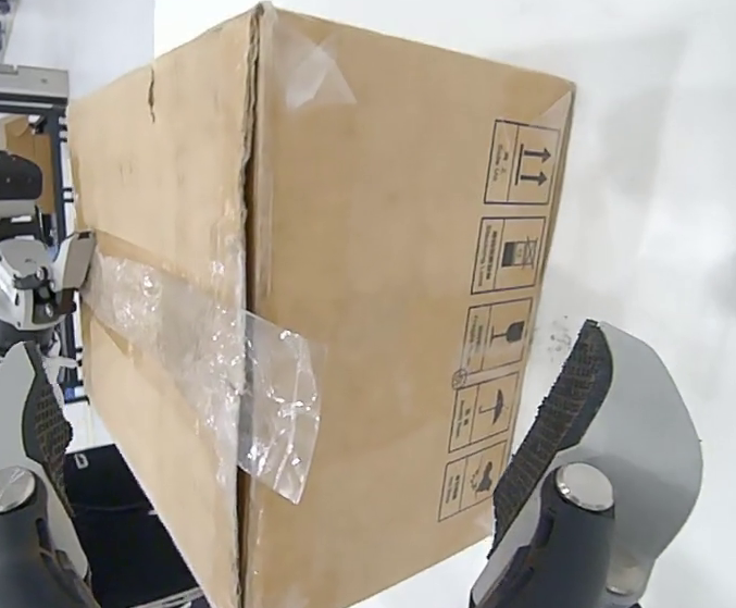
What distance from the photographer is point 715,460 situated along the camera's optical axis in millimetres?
213

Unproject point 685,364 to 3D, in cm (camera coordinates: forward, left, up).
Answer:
(21.9, -12.5, -2.5)

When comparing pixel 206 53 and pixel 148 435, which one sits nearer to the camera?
pixel 206 53

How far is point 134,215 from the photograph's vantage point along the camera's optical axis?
26.2 cm

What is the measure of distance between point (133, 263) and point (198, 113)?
12.8 centimetres

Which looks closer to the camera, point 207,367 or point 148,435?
point 207,367

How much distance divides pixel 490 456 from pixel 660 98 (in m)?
0.18

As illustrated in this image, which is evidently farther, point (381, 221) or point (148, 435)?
point (148, 435)

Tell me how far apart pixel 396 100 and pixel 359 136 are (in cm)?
1.9

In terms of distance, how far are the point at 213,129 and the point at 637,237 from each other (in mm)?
175

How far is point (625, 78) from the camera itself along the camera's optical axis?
223mm

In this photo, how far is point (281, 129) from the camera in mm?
153

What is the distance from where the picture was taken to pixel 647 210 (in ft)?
0.73

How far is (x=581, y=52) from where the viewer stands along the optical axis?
235 mm

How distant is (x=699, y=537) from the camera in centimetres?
21.9

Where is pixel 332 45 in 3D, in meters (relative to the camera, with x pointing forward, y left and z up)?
(0.156, 0.012, 0.077)

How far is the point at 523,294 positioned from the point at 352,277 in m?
0.10

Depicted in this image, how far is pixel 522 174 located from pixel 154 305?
181mm

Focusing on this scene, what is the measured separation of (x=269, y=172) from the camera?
0.15 meters

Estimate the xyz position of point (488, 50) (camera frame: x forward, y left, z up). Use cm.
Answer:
(26.9, -5.8, 12.7)

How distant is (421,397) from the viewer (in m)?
0.22
